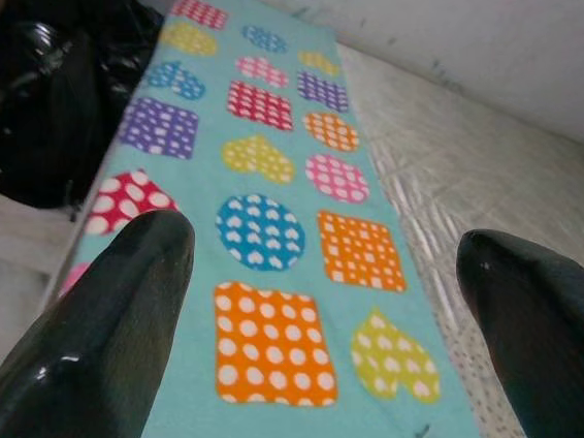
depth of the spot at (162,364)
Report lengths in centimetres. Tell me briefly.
Looks like 8.6 centimetres.
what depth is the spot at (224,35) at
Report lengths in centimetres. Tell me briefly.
95.8 centimetres.
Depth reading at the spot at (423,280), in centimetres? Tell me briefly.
Maybe 64.1 centimetres.
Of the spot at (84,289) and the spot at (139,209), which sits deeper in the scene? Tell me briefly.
It would be the spot at (139,209).
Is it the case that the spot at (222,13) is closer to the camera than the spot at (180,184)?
No
